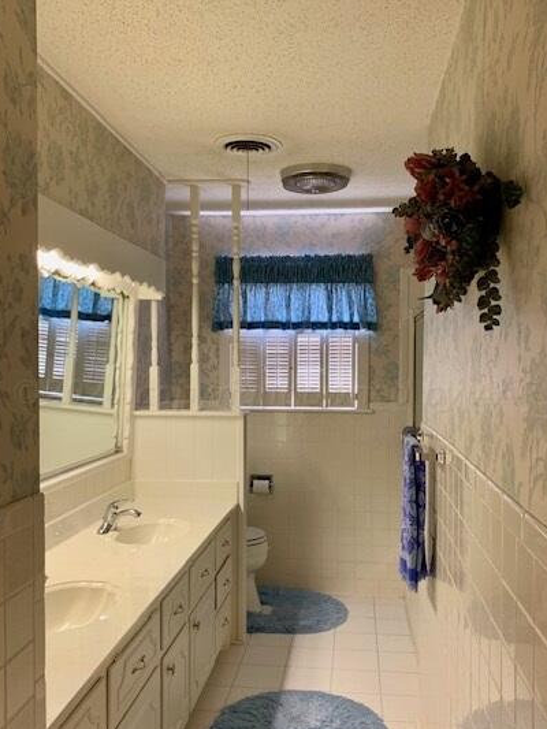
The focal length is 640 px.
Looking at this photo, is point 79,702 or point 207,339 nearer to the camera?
point 79,702

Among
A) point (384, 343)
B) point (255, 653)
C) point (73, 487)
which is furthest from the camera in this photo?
point (384, 343)

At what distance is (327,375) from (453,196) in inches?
115

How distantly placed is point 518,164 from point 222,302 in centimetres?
312

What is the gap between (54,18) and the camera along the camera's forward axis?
2015 millimetres

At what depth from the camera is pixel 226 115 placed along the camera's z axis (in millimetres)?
2737

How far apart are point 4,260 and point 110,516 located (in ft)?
5.80

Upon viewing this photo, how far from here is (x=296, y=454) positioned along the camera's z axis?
165 inches

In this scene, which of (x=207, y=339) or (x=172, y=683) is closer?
(x=172, y=683)

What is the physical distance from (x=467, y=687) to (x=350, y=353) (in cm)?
277

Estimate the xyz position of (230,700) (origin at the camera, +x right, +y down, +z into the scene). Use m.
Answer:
(-0.19, 1.50, 2.80)

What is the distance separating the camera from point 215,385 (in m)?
4.32

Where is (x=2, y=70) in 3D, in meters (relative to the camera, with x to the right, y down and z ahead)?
(-0.44, -0.47, 1.05)

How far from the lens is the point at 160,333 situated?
161 inches

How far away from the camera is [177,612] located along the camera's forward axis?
220cm

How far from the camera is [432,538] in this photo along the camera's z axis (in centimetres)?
226

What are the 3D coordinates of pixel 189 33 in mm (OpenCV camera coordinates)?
(-267, -1049, 2094)

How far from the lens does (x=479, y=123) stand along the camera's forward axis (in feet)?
5.35

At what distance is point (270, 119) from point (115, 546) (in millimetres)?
1867

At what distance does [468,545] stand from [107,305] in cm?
214

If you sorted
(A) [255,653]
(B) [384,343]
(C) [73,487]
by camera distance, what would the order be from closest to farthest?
(C) [73,487] → (A) [255,653] → (B) [384,343]

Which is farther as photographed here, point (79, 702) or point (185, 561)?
point (185, 561)

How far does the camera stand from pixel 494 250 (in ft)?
4.52
